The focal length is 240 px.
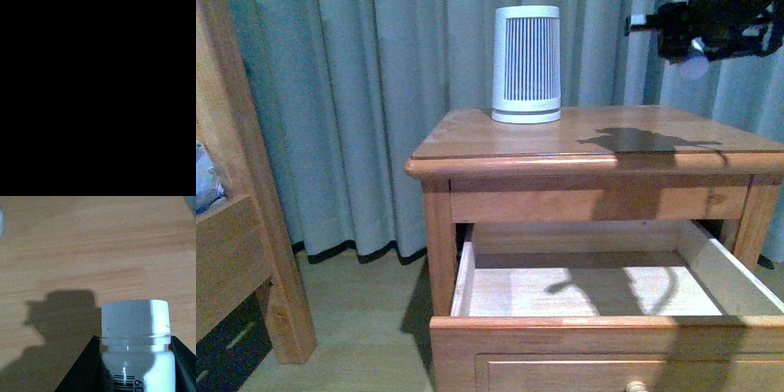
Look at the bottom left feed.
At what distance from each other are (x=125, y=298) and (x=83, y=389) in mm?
170

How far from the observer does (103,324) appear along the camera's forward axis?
0.09m

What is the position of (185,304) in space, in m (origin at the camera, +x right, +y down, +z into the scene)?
(0.086, 0.011, 0.228)

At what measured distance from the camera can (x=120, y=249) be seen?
0.897ft

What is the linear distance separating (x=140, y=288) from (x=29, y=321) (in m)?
0.11

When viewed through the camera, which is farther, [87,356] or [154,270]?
[154,270]

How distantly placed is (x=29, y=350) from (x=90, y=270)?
10.4cm

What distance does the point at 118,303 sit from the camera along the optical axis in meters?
0.09

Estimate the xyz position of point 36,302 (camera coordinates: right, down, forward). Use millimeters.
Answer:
(-60, 8, 237)

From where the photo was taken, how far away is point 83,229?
296 millimetres

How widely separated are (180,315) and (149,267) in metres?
0.07

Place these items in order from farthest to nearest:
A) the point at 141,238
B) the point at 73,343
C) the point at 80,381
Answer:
the point at 141,238
the point at 73,343
the point at 80,381

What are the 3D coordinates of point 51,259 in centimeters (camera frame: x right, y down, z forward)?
(-5.1, -3.9, 26.8)

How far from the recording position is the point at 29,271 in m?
0.26

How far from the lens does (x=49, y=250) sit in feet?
0.91

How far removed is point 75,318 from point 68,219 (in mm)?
146

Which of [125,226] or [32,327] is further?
[125,226]

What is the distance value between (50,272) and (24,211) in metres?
0.12

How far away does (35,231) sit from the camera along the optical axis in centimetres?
29.6

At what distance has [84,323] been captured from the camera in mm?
222

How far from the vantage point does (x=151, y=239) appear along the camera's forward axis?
28.1cm

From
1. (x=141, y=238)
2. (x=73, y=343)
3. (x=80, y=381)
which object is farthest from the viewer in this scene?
(x=141, y=238)
